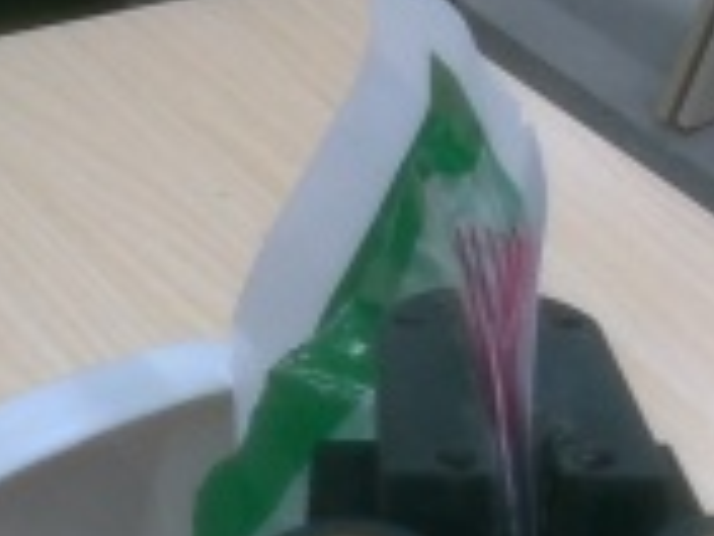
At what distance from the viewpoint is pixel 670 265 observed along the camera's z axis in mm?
506

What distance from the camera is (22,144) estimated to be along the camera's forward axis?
0.481 metres

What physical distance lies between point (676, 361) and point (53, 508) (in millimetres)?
355

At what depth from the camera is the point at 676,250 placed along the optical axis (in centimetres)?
51.6

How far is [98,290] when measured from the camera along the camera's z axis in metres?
0.422

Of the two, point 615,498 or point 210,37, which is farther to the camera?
point 210,37

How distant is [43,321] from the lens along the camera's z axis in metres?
0.405

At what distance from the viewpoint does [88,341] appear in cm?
40.0

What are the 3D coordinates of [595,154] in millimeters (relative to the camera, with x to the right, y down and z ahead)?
(123, -58, 567)

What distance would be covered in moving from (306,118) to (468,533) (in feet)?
1.530

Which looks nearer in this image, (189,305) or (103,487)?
(103,487)

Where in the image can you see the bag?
[392, 174]

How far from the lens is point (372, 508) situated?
83 millimetres

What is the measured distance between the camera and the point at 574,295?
47.8 cm

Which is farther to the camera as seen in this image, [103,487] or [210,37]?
[210,37]

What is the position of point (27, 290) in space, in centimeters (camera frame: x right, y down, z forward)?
(-12.3, 0.9, 41.5)

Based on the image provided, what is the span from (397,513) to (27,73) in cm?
48.2

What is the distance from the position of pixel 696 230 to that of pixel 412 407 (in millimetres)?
473
